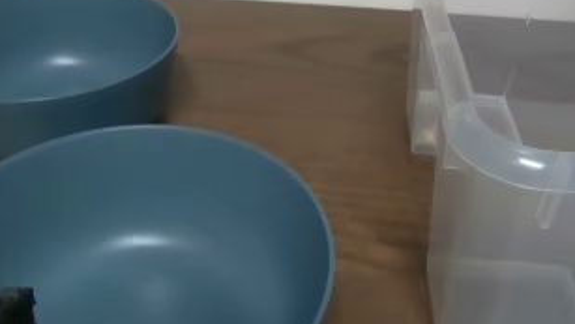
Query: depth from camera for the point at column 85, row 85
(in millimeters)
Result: 463
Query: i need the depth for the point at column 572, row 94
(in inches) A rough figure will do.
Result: 18
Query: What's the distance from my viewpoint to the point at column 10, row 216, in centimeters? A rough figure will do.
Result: 29
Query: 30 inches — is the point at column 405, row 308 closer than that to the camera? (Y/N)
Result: Y
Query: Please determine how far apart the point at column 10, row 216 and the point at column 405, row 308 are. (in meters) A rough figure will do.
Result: 0.20
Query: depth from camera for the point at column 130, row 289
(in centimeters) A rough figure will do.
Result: 31
